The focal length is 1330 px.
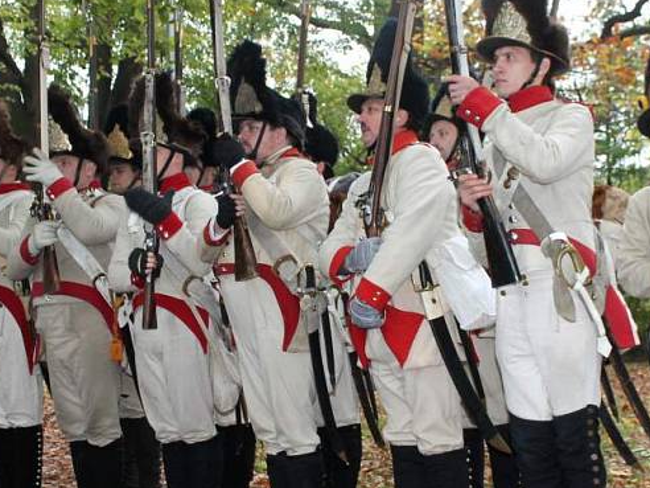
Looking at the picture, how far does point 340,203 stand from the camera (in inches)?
343

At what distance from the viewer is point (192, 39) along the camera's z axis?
14078 millimetres

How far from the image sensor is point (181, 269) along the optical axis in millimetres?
7676

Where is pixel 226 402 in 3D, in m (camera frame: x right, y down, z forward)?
(-0.57, 0.92, 7.75)

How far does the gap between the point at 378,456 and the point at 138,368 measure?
4320 millimetres

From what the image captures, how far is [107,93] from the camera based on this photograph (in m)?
22.4

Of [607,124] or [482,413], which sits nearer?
[482,413]

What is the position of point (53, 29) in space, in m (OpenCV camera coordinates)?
(-3.90, -3.07, 19.14)

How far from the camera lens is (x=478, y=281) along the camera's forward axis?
6.08m

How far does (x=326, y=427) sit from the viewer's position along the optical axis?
7.22 meters

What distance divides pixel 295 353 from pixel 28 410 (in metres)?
2.19

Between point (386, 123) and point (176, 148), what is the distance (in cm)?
216

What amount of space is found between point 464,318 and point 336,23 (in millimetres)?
16799

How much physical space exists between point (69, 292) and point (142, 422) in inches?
55.3

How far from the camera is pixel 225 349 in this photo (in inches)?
306

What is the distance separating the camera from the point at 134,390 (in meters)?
9.05

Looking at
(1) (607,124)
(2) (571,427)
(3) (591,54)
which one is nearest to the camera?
(2) (571,427)

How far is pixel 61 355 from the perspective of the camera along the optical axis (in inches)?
319

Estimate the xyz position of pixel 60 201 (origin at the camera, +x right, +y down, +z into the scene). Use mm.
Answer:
(-1586, -253, 7980)

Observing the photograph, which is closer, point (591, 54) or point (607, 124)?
point (591, 54)

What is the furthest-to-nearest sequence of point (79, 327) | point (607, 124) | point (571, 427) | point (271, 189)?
point (607, 124) > point (79, 327) > point (271, 189) > point (571, 427)

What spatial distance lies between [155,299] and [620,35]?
12.9 meters

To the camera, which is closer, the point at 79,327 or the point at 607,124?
the point at 79,327
